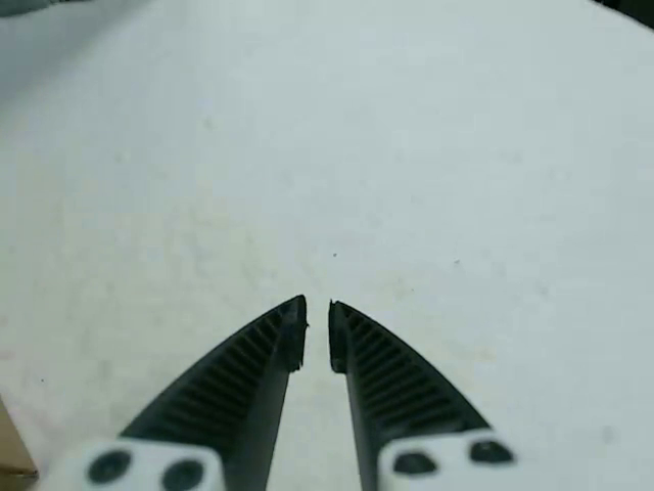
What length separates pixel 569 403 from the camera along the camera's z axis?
203 mm

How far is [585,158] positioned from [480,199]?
85 mm

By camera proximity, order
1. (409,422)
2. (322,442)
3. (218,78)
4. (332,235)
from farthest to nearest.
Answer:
1. (218,78)
2. (332,235)
3. (322,442)
4. (409,422)

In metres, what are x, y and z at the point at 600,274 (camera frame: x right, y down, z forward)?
(0.139, 0.015, 0.245)

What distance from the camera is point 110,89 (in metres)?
0.308

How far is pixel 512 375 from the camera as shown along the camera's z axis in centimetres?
20.9

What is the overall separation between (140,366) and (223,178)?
111mm

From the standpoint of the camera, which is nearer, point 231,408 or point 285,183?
point 231,408

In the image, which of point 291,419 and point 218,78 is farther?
point 218,78

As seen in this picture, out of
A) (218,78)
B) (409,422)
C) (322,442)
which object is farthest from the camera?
(218,78)

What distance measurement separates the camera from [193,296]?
0.230 meters

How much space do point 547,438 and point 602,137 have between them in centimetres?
20.2

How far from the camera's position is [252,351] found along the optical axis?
0.108 meters

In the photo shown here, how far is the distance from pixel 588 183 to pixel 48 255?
30.9 centimetres

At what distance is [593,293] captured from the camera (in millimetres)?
238

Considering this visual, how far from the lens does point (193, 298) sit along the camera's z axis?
229 millimetres

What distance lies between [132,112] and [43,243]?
101mm

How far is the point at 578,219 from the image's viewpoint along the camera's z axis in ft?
0.869

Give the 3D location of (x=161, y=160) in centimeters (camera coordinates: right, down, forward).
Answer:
(-10.4, -5.1, 27.3)

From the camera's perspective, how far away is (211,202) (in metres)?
0.257

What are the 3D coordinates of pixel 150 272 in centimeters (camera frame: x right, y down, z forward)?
(-9.6, 1.4, 23.7)

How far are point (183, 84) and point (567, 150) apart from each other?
0.839ft

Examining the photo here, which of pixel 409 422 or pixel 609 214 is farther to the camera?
pixel 609 214
